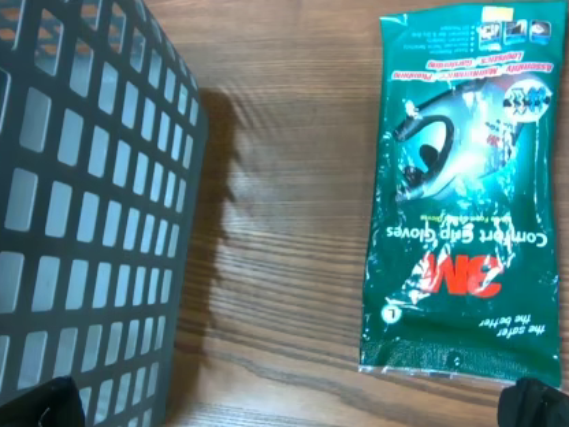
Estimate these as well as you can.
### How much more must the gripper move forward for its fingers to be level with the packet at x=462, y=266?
About 221mm.

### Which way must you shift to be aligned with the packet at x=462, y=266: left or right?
Right.

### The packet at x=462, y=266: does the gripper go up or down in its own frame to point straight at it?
Down.

